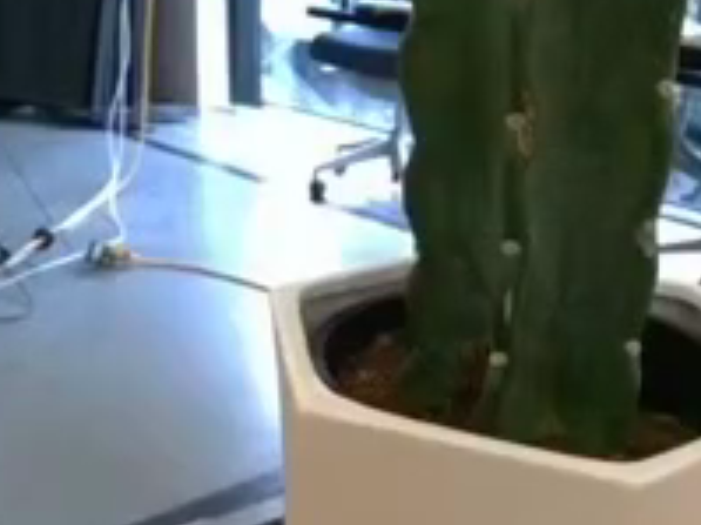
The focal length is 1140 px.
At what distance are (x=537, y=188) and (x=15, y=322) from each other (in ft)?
8.475

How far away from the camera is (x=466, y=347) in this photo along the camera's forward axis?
0.925 feet

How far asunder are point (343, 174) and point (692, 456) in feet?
11.508

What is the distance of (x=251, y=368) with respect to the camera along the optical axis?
98.31 inches

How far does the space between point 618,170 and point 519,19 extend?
38 mm

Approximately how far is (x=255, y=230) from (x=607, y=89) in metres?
3.123

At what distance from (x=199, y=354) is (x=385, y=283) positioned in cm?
229.6

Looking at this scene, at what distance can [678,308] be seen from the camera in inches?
13.56

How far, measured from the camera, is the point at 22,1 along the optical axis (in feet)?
12.897

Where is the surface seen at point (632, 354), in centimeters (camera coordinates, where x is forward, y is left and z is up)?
(27.4, -6.9, -2.2)

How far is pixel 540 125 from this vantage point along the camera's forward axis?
0.252 m

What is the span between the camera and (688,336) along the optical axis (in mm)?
338

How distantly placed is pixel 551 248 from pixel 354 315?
7.0 centimetres

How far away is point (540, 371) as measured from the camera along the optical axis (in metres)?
0.273

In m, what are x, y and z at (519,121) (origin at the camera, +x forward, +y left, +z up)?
(0.257, -0.038, 0.030)

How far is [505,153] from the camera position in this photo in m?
0.260

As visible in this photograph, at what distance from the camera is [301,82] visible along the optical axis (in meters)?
4.242

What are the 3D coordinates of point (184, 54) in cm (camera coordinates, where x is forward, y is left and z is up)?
(419.7, 57.5, 71.7)
